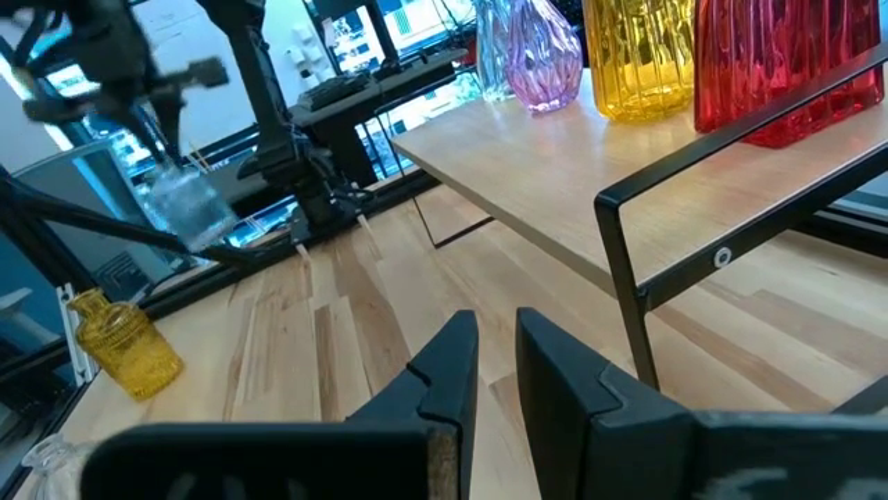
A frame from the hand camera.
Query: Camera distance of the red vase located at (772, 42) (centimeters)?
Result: 18.7cm
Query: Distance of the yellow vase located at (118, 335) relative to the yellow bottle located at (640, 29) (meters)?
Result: 0.561m
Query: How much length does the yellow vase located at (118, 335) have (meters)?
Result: 0.131m
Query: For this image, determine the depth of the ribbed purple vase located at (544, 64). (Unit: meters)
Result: 0.349m
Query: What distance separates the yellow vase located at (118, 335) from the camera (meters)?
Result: 0.480m
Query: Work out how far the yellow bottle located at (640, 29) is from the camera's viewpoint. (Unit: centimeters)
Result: 24.3cm
